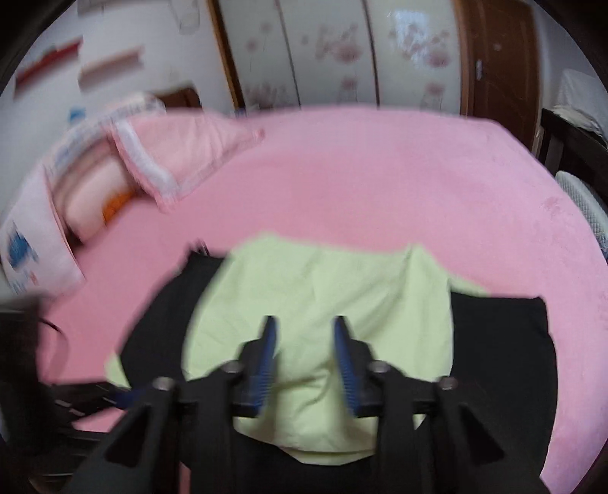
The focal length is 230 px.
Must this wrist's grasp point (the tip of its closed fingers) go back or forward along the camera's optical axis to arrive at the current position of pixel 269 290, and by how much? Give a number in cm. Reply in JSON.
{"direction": "forward", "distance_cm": 12.9}

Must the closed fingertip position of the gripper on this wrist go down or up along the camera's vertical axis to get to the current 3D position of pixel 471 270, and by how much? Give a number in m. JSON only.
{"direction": "up", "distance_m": 0.025}

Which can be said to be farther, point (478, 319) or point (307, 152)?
point (307, 152)

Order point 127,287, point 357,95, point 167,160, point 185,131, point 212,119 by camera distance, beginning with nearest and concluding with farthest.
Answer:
point 127,287
point 167,160
point 185,131
point 212,119
point 357,95

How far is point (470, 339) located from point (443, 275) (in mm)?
77

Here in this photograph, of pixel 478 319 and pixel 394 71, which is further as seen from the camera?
pixel 394 71

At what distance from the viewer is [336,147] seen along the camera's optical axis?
639 millimetres

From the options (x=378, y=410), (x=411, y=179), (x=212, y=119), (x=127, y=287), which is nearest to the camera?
(x=378, y=410)

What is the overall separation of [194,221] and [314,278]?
0.359 meters

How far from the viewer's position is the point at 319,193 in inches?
17.96

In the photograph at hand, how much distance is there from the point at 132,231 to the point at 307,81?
186.9cm

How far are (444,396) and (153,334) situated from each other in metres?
0.328

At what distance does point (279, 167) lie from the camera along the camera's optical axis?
1.955ft

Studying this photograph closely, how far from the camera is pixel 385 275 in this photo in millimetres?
251

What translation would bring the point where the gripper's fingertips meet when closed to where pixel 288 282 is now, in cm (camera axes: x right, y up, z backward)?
(-2.0, 1.3, -13.4)

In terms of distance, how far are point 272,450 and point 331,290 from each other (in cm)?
17.6

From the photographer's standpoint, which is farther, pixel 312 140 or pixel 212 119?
pixel 212 119

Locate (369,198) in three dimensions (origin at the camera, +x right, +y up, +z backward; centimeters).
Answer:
(12.1, 11.8, -41.4)

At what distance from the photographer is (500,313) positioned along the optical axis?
189 mm

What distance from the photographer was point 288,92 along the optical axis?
67.09 inches

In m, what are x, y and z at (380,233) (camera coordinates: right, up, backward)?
(0.116, 0.044, -0.345)

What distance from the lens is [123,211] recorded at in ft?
2.121

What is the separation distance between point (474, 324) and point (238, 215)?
0.444m

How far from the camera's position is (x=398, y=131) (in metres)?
0.688

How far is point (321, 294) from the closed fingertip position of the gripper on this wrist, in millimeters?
120

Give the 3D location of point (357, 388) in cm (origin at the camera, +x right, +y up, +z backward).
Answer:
(1.9, -4.5, -7.2)

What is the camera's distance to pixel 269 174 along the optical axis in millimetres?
570
